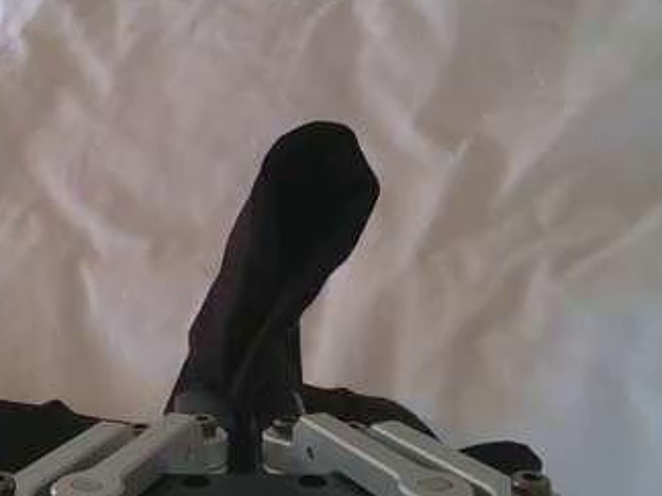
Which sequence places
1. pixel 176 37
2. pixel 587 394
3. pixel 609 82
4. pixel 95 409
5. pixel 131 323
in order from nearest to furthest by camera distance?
pixel 587 394
pixel 95 409
pixel 131 323
pixel 609 82
pixel 176 37

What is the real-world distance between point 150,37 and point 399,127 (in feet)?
0.995

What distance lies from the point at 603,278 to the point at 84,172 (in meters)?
0.396

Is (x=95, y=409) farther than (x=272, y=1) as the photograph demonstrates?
No

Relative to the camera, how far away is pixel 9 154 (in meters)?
0.667

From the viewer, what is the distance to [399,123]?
0.600 metres

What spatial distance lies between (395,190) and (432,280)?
96 millimetres

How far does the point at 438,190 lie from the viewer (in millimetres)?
542

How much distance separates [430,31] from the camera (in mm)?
660

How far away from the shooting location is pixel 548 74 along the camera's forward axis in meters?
0.596

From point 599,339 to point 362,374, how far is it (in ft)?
0.394

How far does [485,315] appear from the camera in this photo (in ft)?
1.474

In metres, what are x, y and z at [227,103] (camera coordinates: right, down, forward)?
(-0.086, -0.120, 0.655)

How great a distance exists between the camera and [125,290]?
533 mm

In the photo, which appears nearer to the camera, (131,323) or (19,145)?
(131,323)

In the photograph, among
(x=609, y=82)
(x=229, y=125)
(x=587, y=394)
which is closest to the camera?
(x=587, y=394)

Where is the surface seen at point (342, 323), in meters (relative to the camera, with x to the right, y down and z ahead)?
(0.005, 0.044, 0.478)

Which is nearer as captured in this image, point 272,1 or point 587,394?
point 587,394

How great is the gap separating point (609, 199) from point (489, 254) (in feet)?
0.269

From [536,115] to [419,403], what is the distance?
240 mm

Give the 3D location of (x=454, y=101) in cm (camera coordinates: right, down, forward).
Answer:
(8.7, -10.8, 60.1)

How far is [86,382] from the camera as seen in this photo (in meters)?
0.485

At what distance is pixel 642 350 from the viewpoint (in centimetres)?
41.4
